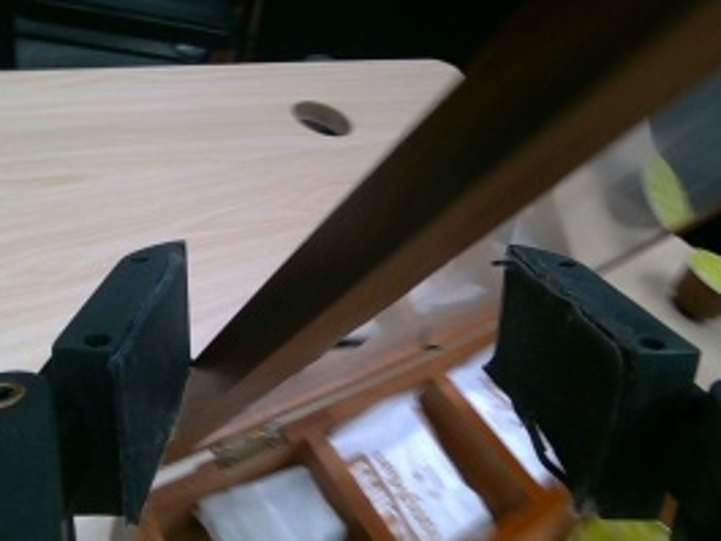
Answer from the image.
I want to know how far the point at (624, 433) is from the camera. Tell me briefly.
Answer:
The point at (624, 433) sits 2.9 inches from the camera.
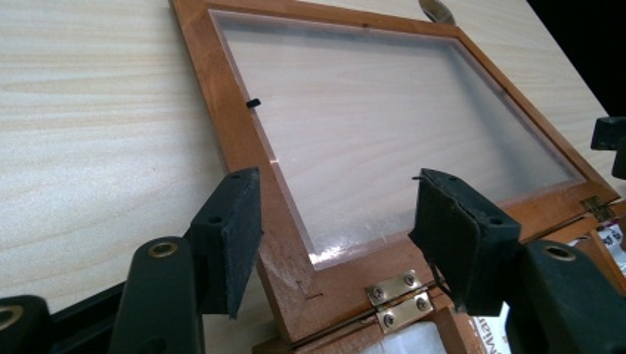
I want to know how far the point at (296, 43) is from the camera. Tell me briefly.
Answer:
The point at (296, 43) sits 8.7 inches from the camera.
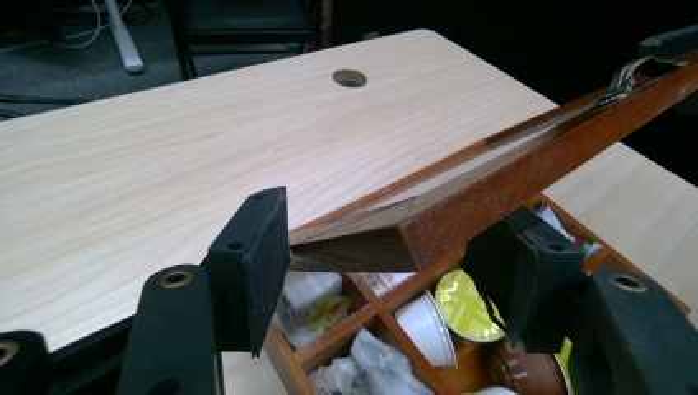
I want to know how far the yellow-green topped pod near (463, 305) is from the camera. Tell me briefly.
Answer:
The yellow-green topped pod near (463, 305) sits 9.6 inches from the camera.
